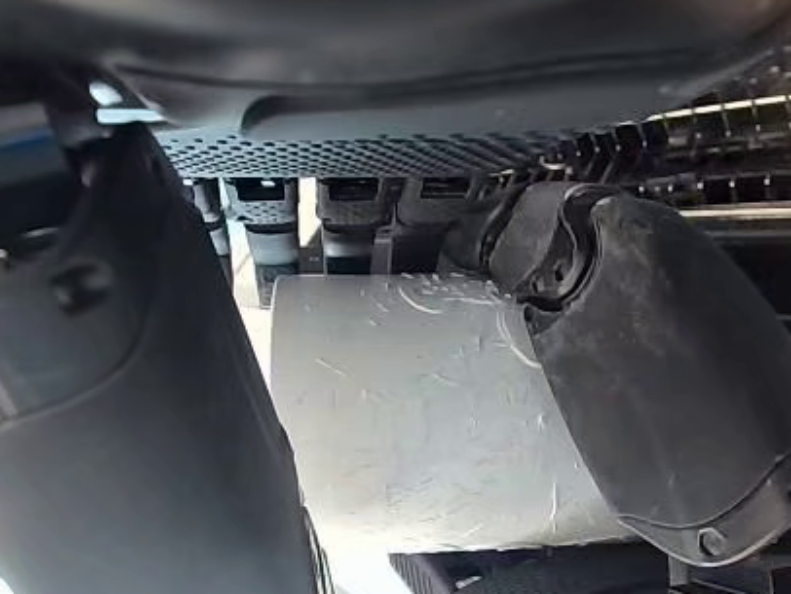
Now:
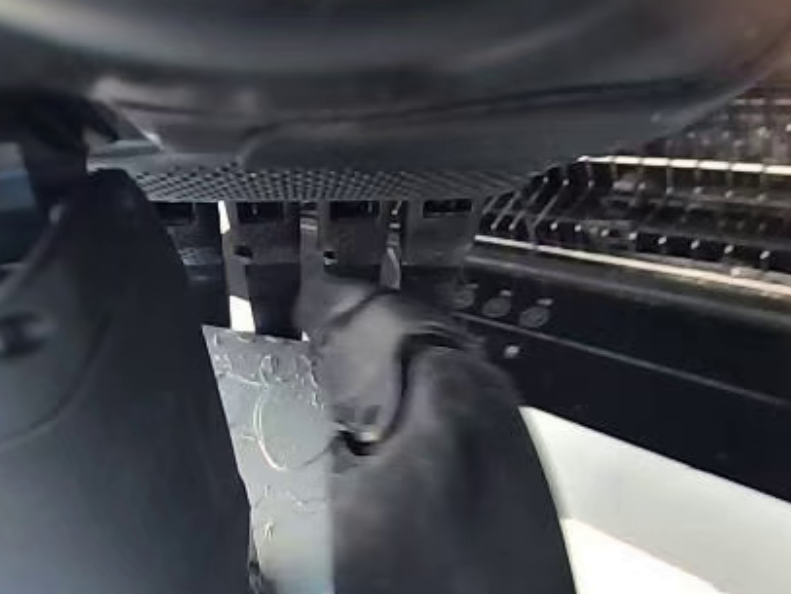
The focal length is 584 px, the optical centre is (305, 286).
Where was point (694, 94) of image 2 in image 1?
on the gripper
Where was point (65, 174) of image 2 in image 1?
on the gripper
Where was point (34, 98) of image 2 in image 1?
on the gripper
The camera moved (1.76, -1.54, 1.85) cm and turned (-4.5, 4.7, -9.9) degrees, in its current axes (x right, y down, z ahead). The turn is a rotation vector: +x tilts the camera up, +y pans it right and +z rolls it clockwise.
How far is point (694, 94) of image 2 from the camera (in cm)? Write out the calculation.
Same point in image 1: it moves with the camera, so can't triangulate
Depth ≈ 5.8 cm
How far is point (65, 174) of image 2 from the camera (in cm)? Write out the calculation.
Same point in image 1: it moves with the camera, so can't triangulate
Depth ≈ 6.2 cm
